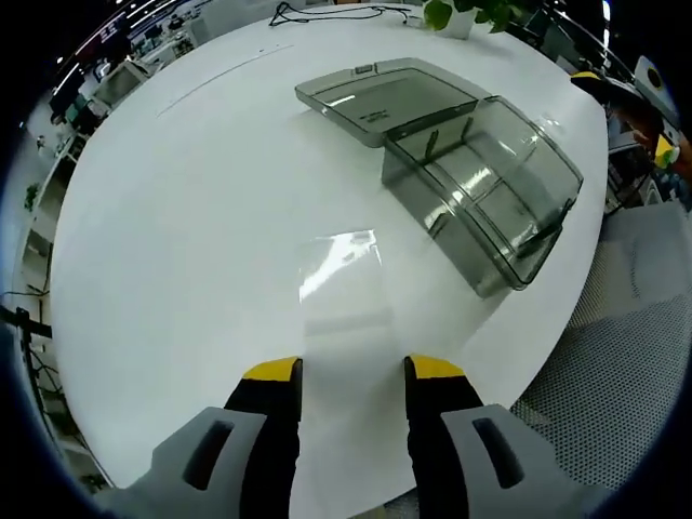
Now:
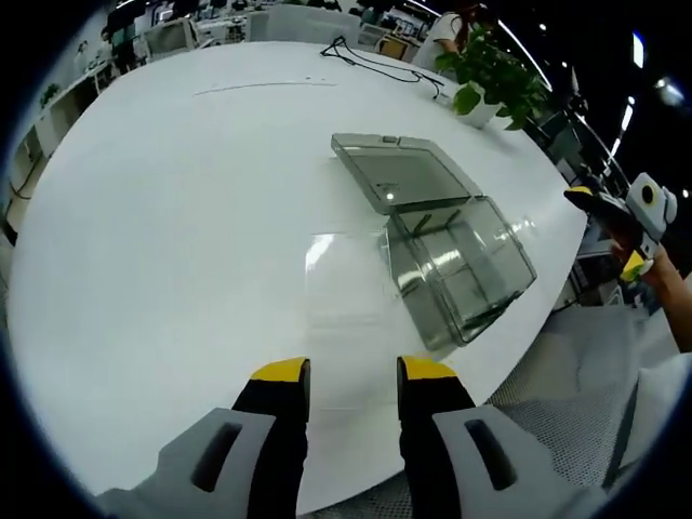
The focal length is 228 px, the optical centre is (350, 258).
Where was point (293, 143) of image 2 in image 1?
[261, 114]
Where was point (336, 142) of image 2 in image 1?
[302, 92]
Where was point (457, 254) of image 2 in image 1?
[487, 170]
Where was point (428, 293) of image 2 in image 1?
[462, 227]
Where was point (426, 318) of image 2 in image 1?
[468, 259]
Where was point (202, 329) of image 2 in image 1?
[219, 344]
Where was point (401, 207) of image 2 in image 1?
[395, 130]
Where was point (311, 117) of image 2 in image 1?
[275, 83]
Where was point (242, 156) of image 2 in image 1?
[213, 150]
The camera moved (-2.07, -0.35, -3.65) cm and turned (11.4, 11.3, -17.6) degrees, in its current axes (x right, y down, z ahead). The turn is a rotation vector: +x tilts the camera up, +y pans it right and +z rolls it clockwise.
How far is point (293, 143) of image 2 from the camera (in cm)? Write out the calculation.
In image 1: (261, 114)
Lens distortion: too large to triangulate
Estimated depth ≈ 24.3 cm
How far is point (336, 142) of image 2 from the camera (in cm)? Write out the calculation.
In image 1: (302, 92)
Lens distortion: too large to triangulate
Estimated depth ≈ 21.5 cm
